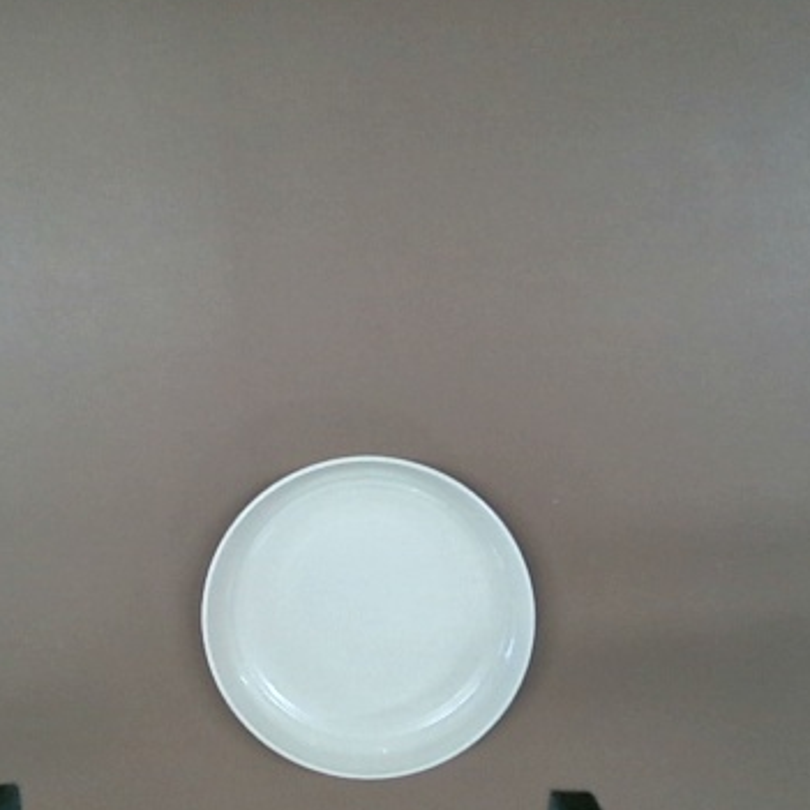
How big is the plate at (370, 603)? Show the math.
Physical span ≈ 19.8 cm
Edges: (201, 617), (534, 617)
Span in pixels = 534 - 201 = 333 px
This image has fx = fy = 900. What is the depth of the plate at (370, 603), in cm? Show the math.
Depth = focal length · physical span / span in pixels = 900 · 19.8 / 333 = 53.5 cm
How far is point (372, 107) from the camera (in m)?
0.511
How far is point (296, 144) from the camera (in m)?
0.516
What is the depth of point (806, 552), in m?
0.538
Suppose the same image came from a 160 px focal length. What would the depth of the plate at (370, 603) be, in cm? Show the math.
Depth = focal length · physical span / span in pixels = 160 · 19.8 / 333 = 9.5 cm
